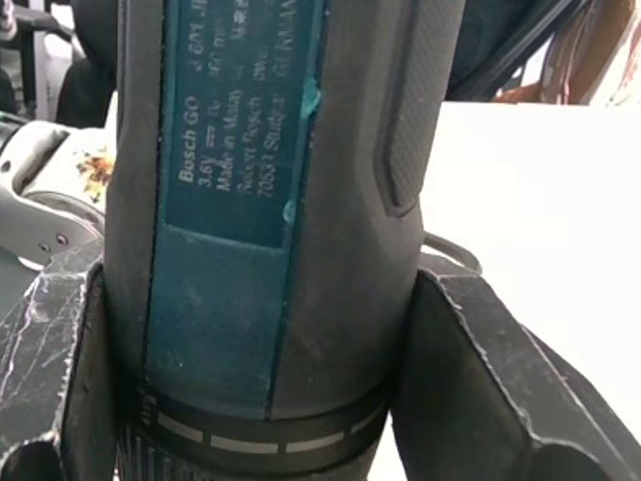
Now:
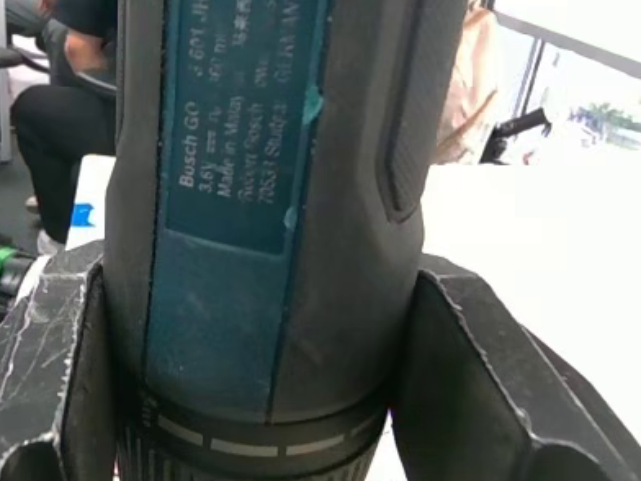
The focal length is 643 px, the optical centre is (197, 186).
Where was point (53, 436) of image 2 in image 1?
on the gripper
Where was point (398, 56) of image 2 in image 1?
on the gripper
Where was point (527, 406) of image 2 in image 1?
on the gripper
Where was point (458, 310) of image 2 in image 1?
on the gripper
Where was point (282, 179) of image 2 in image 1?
moved
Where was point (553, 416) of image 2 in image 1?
on the gripper
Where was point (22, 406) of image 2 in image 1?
on the gripper
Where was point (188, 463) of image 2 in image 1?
on the gripper
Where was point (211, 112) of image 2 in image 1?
moved
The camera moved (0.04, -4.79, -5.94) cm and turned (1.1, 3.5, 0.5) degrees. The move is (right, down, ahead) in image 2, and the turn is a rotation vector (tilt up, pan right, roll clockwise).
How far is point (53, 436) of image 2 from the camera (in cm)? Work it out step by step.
In image 1: it moves with the camera, so can't triangulate
Depth by eye ≈ 5.7 cm
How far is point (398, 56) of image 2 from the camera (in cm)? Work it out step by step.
In image 1: it moves with the camera, so can't triangulate
Depth by eye ≈ 5.9 cm
